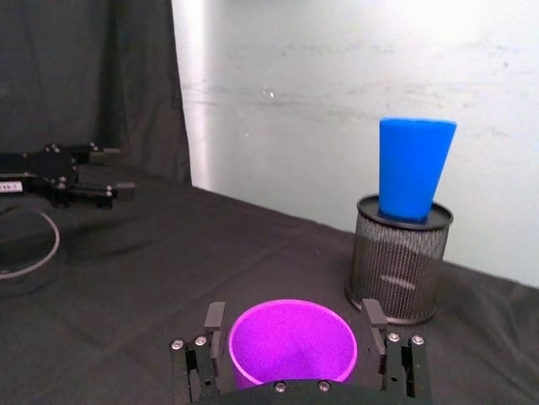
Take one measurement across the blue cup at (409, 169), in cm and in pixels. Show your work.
True size ≈ 4.9 cm
Edges: (380, 168), (441, 171)
Size in pixels = √((441 − 380)² + (171 − 168)²) = 61 px
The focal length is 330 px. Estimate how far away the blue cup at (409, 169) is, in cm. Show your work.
Distance from the camera = focal length × true size / size in pixels = 330 × 4.9 / 61 = 26.5 cm
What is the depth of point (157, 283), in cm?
35.0
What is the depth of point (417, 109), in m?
0.66
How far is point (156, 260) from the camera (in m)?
0.40
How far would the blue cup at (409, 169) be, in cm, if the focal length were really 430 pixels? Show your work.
Distance from the camera = focal length × true size / size in pixels = 430 × 4.9 / 61 = 34.5 cm
